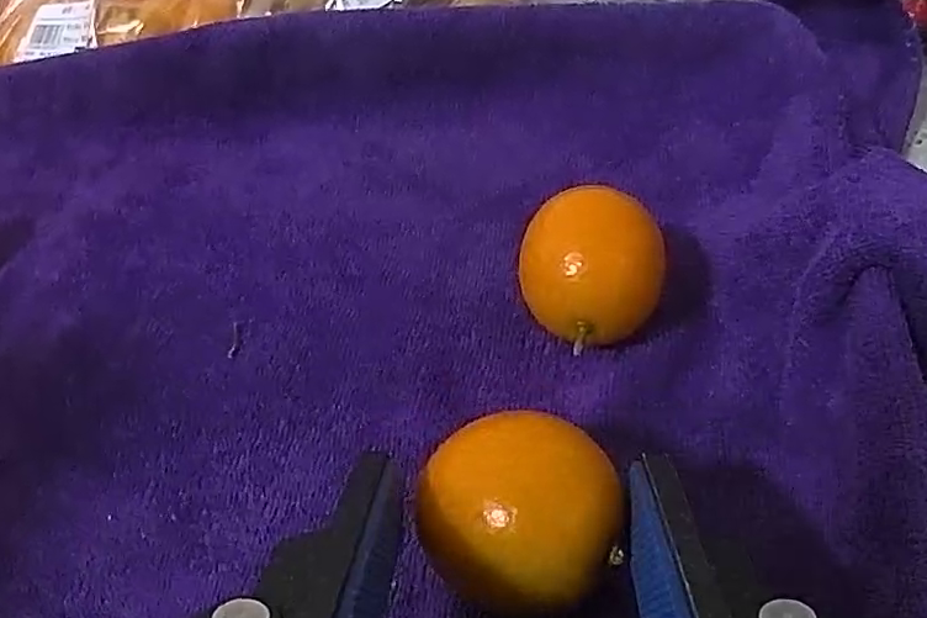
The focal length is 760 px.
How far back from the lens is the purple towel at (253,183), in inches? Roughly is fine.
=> 9 inches
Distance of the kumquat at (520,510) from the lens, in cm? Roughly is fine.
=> 11 centimeters
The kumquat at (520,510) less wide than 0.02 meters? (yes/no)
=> no
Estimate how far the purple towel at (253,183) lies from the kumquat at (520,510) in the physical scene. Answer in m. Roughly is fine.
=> 0.15 meters
